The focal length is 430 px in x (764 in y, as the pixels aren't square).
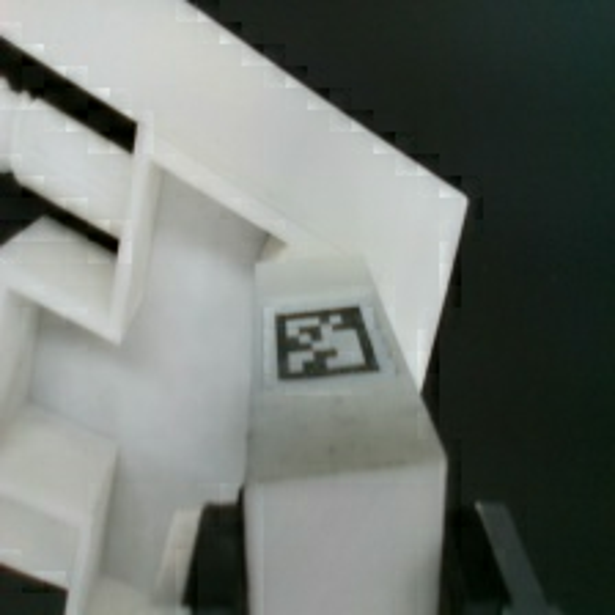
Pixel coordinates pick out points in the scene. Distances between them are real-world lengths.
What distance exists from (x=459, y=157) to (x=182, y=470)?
122mm

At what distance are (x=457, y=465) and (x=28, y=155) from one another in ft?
0.533

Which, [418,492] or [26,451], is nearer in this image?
[418,492]

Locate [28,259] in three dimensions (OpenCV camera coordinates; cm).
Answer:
(-8.1, -0.7, 12.5)

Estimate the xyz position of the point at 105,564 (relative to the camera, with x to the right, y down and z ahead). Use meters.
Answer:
(-0.079, 0.056, 0.167)

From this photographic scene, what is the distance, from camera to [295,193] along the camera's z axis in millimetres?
127

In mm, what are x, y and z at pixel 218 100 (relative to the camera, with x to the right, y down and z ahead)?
(-26, -32, 121)

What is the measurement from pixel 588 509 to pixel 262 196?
16.2 cm

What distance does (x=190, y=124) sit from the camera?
0.122 meters

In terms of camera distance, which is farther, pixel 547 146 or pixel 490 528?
pixel 547 146

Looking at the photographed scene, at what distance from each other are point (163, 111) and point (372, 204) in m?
0.061

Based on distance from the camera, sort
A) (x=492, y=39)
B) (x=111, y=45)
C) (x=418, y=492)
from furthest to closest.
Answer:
(x=492, y=39) > (x=111, y=45) > (x=418, y=492)

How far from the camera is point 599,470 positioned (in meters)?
0.185

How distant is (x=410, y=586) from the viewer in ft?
0.239

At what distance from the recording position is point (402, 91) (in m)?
0.151

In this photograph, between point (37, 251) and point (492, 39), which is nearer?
point (37, 251)

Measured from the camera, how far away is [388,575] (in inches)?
2.83

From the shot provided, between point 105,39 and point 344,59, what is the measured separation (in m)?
0.073

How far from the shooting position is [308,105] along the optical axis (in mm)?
123

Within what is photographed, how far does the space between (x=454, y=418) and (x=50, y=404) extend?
151 mm

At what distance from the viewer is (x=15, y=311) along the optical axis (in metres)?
0.130

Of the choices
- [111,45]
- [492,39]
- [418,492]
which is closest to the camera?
[418,492]

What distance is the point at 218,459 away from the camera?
16.5 centimetres
